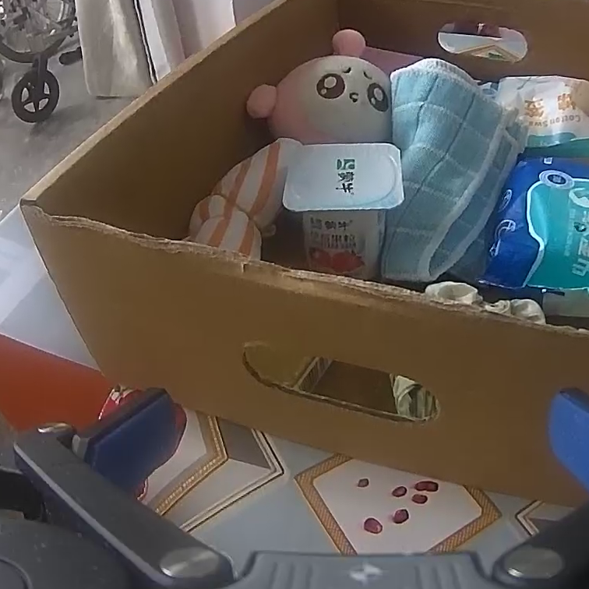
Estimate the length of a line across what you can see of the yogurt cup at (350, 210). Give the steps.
Actual span ~ 5.5 cm
Edge pixels: (288, 210), (386, 210)
Apparent span = 386 - 288 = 98 px
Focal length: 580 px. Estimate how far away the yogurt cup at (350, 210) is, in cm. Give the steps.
Depth = focal length * actual span / apparent span = 580 * 5.5 / 98 = 32.6 cm
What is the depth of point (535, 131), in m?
0.43
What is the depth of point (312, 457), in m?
0.27
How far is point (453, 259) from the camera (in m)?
0.34
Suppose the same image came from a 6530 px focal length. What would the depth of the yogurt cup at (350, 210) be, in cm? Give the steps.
Depth = focal length * actual span / apparent span = 6530 * 5.5 / 98 = 366.5 cm
